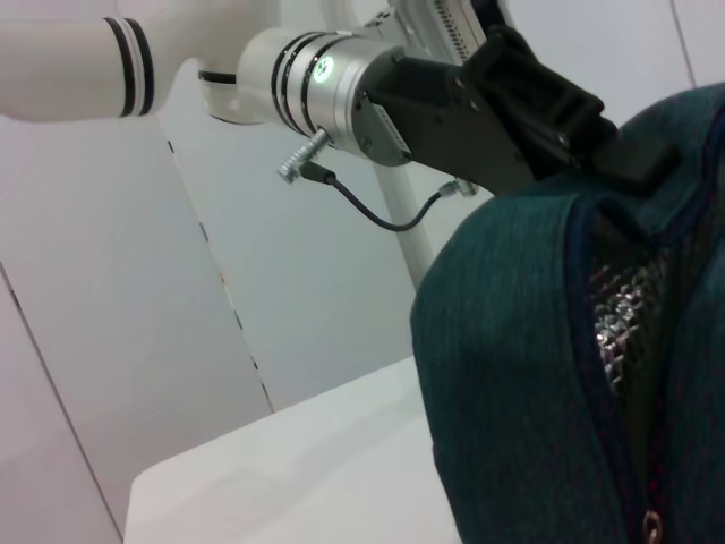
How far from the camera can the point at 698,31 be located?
1.826ft

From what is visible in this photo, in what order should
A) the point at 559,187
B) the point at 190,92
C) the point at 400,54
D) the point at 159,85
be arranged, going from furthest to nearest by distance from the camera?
the point at 190,92 → the point at 159,85 → the point at 400,54 → the point at 559,187

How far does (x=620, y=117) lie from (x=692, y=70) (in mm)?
90

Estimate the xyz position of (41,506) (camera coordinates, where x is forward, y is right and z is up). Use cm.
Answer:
(129.2, -61.3, -43.3)

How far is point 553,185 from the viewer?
0.267 metres

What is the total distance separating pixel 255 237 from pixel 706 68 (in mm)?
840

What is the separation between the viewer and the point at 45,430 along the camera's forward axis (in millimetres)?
1270

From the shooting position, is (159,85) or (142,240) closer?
(159,85)

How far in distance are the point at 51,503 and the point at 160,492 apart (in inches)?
31.57

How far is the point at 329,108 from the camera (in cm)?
37.7

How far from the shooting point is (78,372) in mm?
1268

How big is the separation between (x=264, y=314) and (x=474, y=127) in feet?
3.372

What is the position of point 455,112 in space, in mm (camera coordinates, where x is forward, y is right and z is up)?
(304, 38, 71)

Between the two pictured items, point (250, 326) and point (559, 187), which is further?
point (250, 326)

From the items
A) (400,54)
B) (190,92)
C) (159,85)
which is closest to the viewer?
(400,54)

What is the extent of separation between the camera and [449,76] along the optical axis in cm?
29.5

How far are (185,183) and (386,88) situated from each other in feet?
3.074

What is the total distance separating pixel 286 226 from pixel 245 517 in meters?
0.745

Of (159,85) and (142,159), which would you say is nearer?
(159,85)

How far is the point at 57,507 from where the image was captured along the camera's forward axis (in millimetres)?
1299

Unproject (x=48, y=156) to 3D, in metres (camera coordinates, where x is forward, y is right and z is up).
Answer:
(1.179, -0.548, 0.200)

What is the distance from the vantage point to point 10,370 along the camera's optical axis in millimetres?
1235

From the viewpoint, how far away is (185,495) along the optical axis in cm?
61.6
